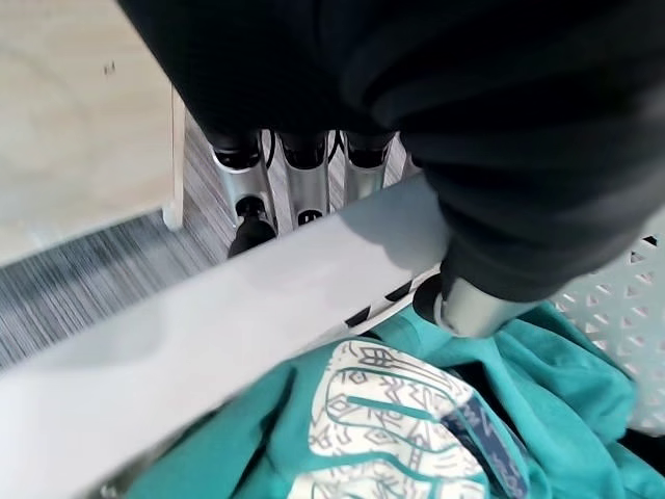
which nearer the spot at 541,264 or the spot at 411,436: spot at 541,264
proximity winner the spot at 485,142 vs the spot at 222,235: spot at 485,142
the spot at 131,330 z-depth (mm): 69
depth to the spot at 566,280 (mm): 71
camera-to-spot at 18,334 distance (mm): 489
